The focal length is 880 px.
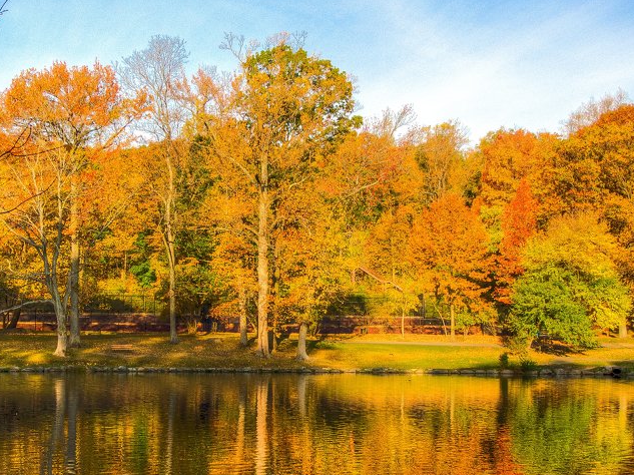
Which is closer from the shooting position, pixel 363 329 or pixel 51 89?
pixel 51 89

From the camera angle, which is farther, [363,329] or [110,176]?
[363,329]

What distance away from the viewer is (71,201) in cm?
4731

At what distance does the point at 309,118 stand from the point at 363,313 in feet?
68.3

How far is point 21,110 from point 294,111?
14.2 m

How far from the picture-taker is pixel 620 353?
5515cm

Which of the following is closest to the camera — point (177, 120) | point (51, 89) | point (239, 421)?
point (239, 421)

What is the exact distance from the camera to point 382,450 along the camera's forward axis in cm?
2256

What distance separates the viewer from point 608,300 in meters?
55.8

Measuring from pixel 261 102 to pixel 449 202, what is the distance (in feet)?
58.2

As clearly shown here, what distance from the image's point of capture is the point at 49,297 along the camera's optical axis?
54.5m

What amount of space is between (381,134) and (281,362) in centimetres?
2242

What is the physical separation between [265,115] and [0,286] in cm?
2284

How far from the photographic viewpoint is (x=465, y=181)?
80.1m

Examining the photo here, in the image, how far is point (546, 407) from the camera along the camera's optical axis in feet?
110

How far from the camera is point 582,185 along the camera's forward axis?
6618 centimetres

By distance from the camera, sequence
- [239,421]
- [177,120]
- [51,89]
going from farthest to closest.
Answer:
1. [177,120]
2. [51,89]
3. [239,421]

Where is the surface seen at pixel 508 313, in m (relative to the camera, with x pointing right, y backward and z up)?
(13.29, -60.86, -5.26)

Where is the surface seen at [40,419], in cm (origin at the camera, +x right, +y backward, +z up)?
(-857, -2689, -563)

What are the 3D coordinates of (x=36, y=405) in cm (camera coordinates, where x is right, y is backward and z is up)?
(-979, -3032, -585)

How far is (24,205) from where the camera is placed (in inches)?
1852

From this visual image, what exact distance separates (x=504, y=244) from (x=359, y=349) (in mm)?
14164

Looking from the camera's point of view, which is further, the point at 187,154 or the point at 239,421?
the point at 187,154
